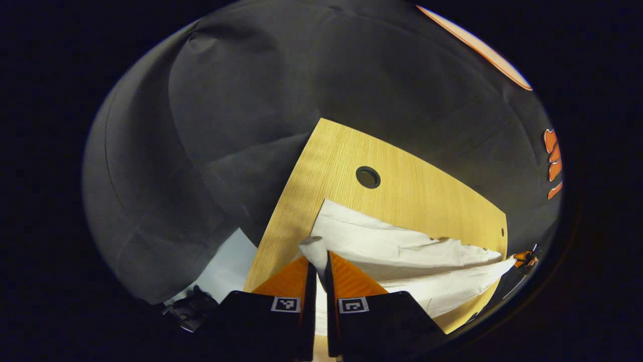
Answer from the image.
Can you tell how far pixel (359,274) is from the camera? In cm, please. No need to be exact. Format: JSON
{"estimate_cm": 9}

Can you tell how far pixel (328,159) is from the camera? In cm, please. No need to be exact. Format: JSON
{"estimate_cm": 33}

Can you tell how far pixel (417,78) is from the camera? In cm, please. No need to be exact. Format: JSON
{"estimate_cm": 19}

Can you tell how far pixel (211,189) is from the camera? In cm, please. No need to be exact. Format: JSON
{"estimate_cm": 35}

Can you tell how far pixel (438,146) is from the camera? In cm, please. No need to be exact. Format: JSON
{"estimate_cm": 32}

